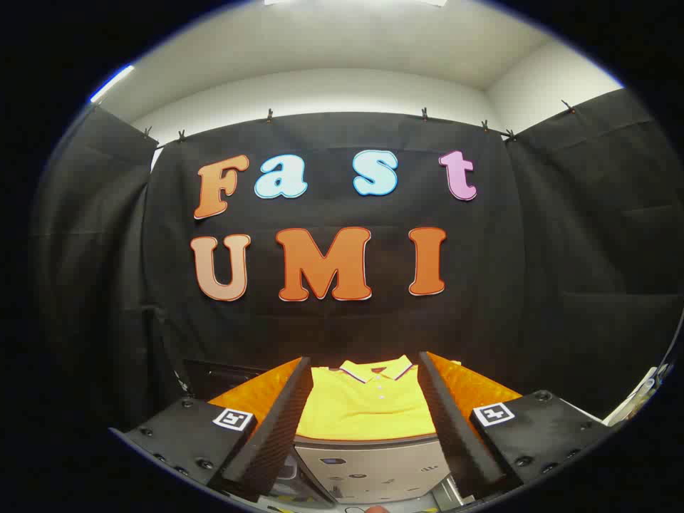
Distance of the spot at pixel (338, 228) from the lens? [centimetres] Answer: 92.6
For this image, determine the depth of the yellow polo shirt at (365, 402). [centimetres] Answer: 38.0
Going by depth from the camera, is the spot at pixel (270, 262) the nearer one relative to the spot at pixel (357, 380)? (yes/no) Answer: No
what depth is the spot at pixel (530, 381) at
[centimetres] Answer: 76.4
